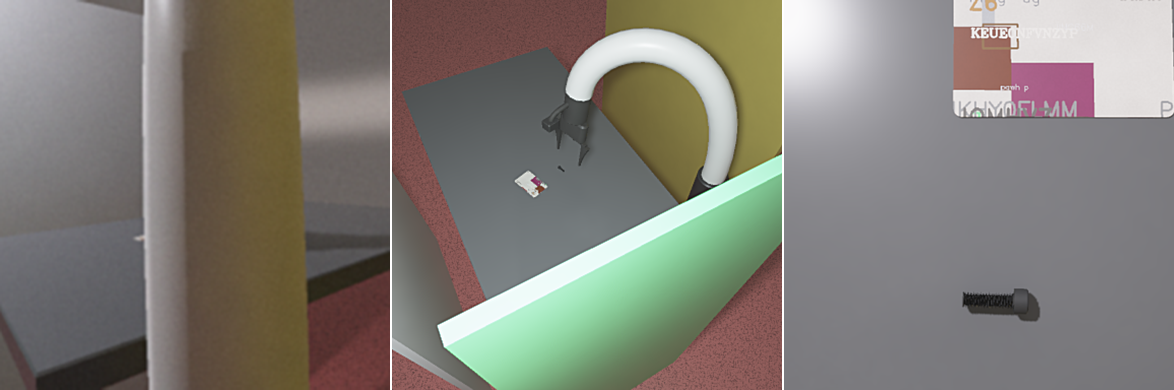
What distance is the point at (798, 335) from the camera at?
A. 7.5 inches
B. 14.8 inches
A
What distance is the bolt located at (1000, 300) from the camera at?
A. 4.2 inches
B. 7.2 inches
B
What distance is the card located at (1063, 59) from the camera at?
A. 7.7 inches
B. 4.6 inches
A
What distance is the point at (1075, 76) from the camera at?
A. 3.8 inches
B. 5.4 inches
C. 7.7 inches
C
What distance is the point at (1159, 59) from the camera at?
A. 1.9 inches
B. 7.7 inches
C. 3.8 inches
B
What distance is the point at (1143, 21) from the camera at?
A. 7.7 inches
B. 4.6 inches
A
